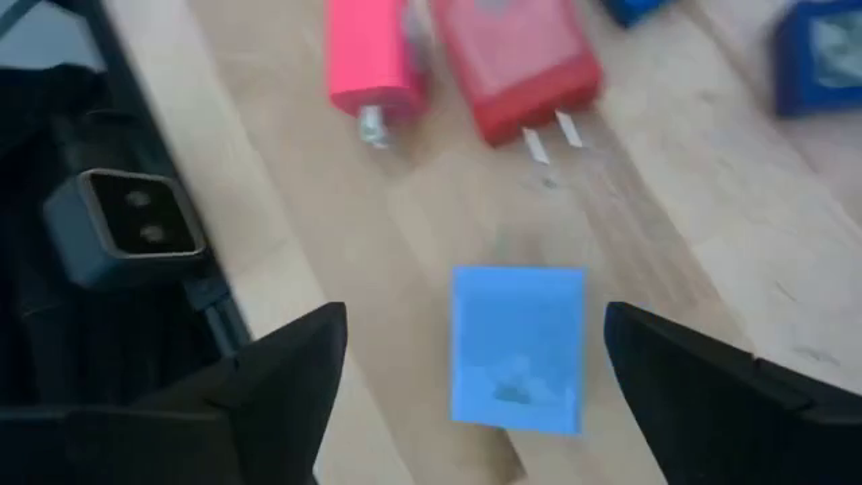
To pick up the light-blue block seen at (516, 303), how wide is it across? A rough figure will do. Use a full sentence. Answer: The light-blue block seen at (516, 303) is approximately 0.04 m in width.
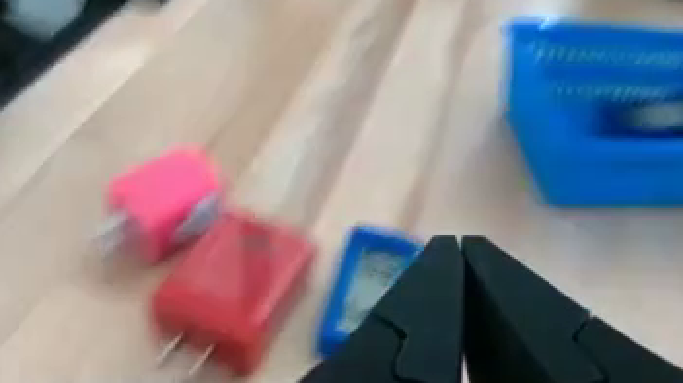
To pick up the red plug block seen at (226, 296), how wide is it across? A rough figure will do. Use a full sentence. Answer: The red plug block seen at (226, 296) is approximately 0.05 m in width.
